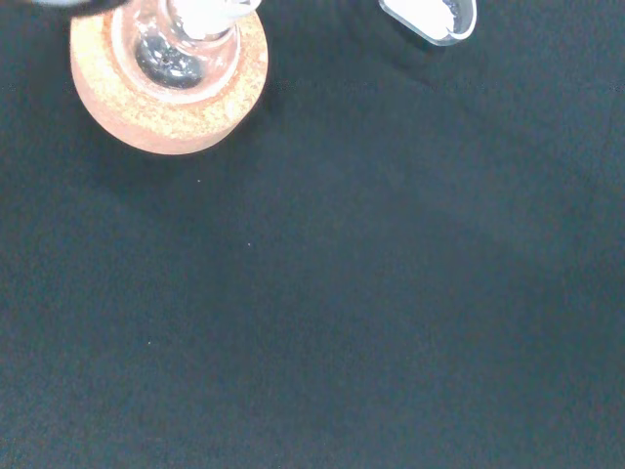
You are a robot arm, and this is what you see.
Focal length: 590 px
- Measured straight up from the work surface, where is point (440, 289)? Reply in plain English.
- Point (440, 289) is 0 mm above the work surface.
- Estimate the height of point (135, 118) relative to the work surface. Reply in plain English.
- Point (135, 118) is 28 mm above the work surface.
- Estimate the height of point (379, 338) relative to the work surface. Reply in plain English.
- Measured up from the work surface, point (379, 338) is at 0 mm.
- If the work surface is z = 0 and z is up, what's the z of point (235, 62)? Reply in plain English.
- Measured up from the work surface, point (235, 62) is at 31 mm.
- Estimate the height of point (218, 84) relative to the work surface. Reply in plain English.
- Point (218, 84) is 29 mm above the work surface.
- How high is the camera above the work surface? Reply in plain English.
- The lens's height over the work surface is 265 mm.
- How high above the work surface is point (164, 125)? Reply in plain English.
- Point (164, 125) is 28 mm above the work surface.
